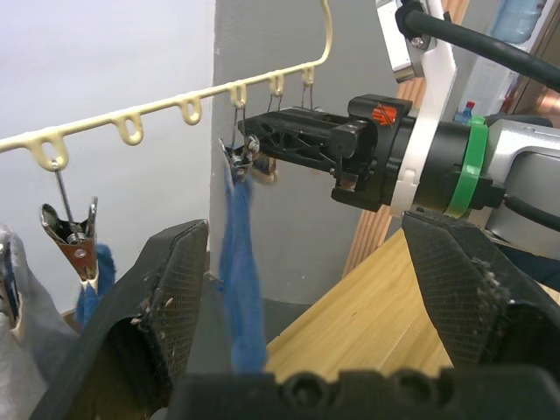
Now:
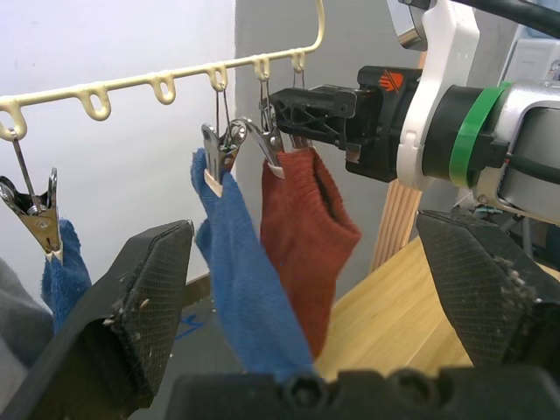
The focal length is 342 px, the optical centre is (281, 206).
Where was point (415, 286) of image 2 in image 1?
[390, 285]
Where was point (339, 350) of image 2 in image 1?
[323, 348]
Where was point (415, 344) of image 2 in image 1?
[391, 341]
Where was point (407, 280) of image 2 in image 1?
[384, 279]
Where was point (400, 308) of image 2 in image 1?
[377, 306]
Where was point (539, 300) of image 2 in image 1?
on the gripper
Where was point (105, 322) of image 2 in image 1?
on the gripper
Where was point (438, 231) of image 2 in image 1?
on the gripper
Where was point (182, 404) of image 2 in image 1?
on the gripper
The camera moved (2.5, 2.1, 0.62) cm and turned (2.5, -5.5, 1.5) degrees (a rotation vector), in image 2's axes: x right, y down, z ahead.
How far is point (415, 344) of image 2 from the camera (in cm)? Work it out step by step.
In image 1: (391, 341)
Lens distortion: small
Without the rotation = (391, 341) rotated by (-2.5, 5.5, -1.5) degrees = (435, 361)
Shift in x = 435 - 415 = 20 px
Pixels from centre = 435 - 281 = 154 px
Depth = (focal length × move right - pixels from centre × move ahead) / shift = (342 × 2.5 - 154 × 0.62) / 20 = (855 - 95.48) / 20 = 759.52 / 20 = 38.0 cm
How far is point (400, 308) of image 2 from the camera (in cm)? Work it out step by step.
In image 1: (377, 306)
Lens distortion: small
Without the rotation = (377, 306) rotated by (-2.5, 5.5, -1.5) degrees = (418, 323)
Shift in x = 418 - 400 = 18 px
Pixels from centre = 418 - 281 = 137 px
Depth = (focal length × move right - pixels from centre × move ahead) / shift = (342 × 2.5 - 137 × 0.62) / 18 = (855 - 84.94) / 18 = 770.06 / 18 = 42.8 cm
